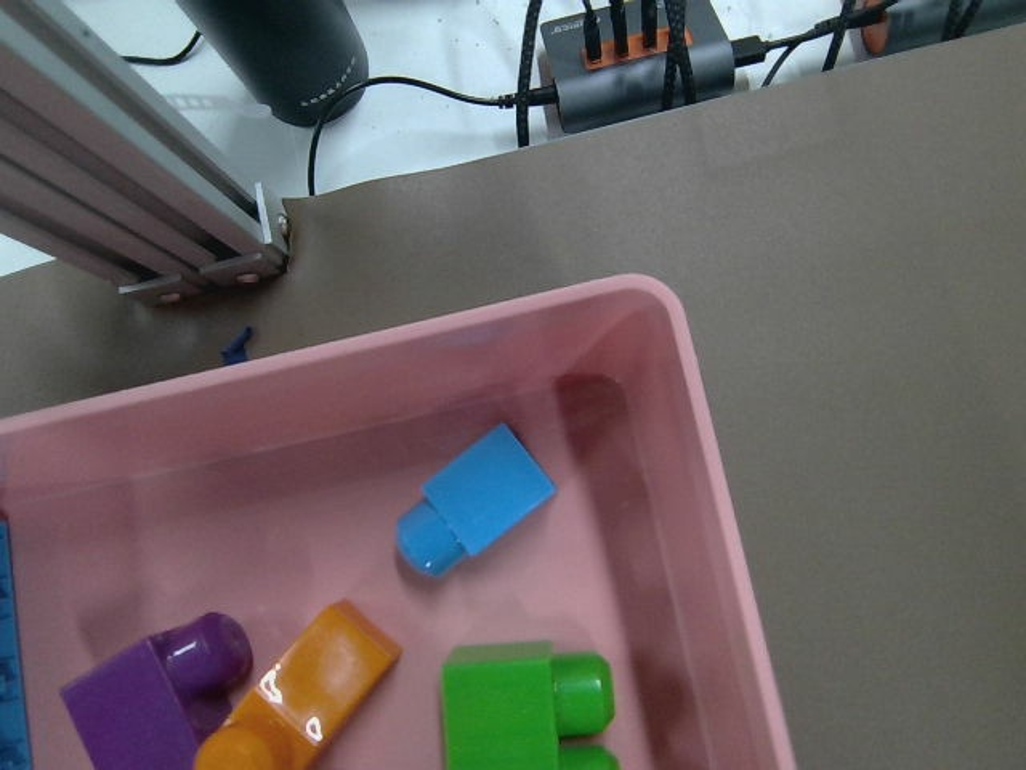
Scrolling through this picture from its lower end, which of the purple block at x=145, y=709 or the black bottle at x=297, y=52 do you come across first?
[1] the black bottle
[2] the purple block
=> 2
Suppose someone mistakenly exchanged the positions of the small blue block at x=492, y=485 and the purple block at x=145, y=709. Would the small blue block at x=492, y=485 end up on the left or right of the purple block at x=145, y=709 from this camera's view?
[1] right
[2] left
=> 2
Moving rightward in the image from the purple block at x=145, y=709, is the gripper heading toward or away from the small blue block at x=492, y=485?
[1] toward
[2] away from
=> 1
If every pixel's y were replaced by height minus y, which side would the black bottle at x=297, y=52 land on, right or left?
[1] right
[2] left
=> 2
